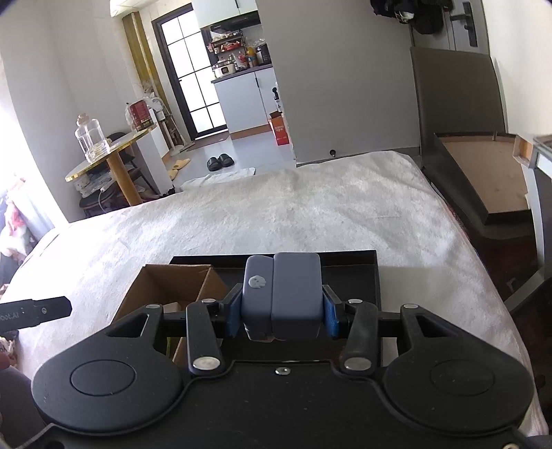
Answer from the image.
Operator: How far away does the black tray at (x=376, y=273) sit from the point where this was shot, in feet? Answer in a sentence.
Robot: From the lens, the black tray at (x=376, y=273) is about 1.2 feet away.
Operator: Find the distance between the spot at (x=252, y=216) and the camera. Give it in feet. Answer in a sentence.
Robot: From the lens, the spot at (x=252, y=216) is about 2.1 feet away.
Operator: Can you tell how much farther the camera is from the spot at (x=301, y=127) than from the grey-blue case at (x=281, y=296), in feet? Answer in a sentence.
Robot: The distance from the camera to the spot at (x=301, y=127) exceeds that to the grey-blue case at (x=281, y=296) by 4.9 feet.
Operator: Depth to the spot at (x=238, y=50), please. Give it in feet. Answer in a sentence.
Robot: The spot at (x=238, y=50) is at a depth of 8.1 feet.
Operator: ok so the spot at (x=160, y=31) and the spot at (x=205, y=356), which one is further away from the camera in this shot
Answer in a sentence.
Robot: Between the spot at (x=160, y=31) and the spot at (x=205, y=356), the one lying at greater depth is the spot at (x=160, y=31).
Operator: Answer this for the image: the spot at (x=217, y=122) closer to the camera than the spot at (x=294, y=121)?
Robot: no
